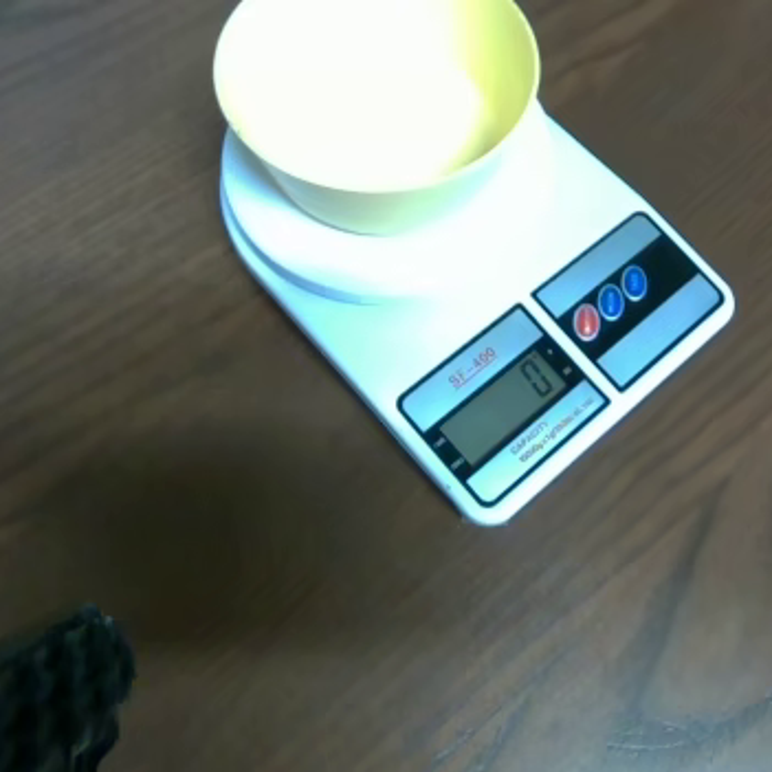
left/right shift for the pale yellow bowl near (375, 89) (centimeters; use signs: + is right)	-4.1
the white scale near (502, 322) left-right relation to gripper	right
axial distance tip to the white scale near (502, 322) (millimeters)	204
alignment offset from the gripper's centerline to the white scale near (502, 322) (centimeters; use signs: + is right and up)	[1.2, -2.8]
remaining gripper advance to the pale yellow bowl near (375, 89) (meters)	0.255
